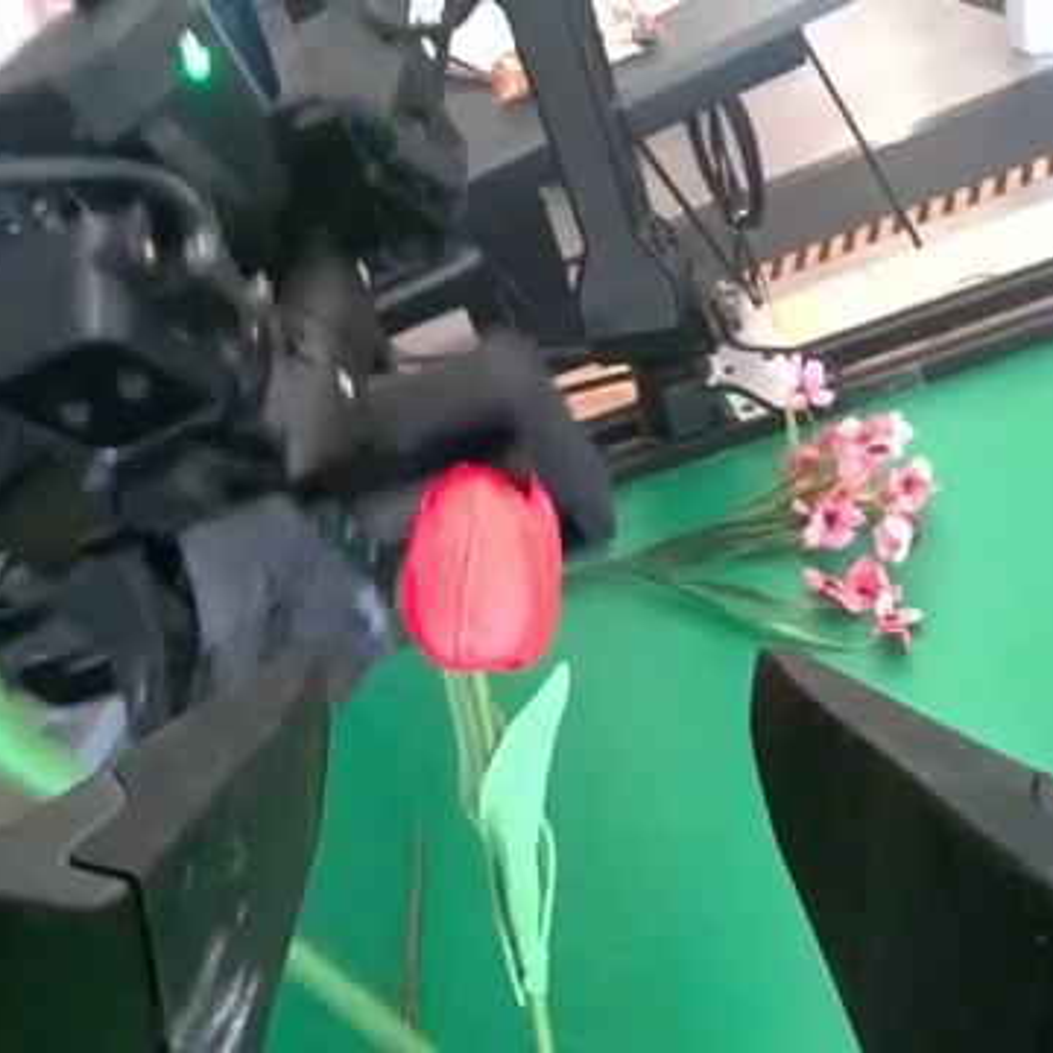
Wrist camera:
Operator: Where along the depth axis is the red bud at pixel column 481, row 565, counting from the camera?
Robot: 19.7 centimeters
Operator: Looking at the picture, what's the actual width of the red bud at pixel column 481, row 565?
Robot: 3.4 centimeters
